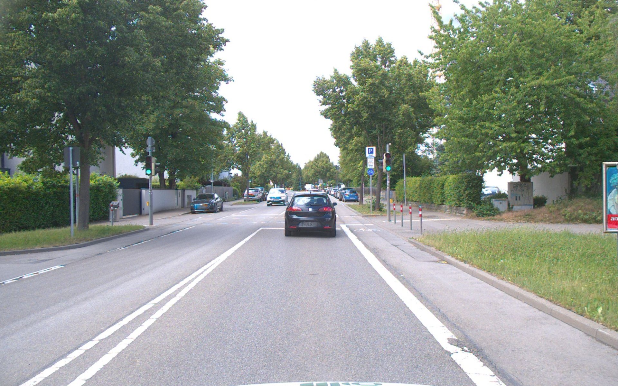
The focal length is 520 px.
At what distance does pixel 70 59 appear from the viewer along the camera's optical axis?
14.7 metres

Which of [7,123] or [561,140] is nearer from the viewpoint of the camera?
[7,123]

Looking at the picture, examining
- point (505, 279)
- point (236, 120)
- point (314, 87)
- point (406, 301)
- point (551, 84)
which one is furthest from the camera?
point (236, 120)

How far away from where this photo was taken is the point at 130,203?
112 ft

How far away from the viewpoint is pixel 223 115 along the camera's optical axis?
43385mm

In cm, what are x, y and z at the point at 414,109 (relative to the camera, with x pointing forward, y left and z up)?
(3205, -619, 471)

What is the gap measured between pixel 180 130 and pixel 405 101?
64.8ft

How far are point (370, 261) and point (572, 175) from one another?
1914 centimetres

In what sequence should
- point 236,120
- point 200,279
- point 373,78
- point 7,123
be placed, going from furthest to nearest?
point 236,120 → point 373,78 → point 7,123 → point 200,279

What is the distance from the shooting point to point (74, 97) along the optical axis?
637 inches

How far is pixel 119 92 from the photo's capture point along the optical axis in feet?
61.4

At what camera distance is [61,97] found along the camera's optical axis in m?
15.4

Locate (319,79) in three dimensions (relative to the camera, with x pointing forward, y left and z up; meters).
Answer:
(33.59, -0.33, 6.82)

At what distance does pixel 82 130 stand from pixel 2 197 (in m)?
8.25

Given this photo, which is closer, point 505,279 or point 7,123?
point 505,279

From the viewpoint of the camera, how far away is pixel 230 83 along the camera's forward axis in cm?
4420

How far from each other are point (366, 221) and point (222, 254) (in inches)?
553

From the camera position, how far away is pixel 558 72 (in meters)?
21.5

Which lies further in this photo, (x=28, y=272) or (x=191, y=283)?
(x=28, y=272)

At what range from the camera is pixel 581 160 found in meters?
22.2

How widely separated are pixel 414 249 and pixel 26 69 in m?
13.4

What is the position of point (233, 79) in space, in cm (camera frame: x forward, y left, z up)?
(4476, 695, 905)

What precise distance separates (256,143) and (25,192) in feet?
132
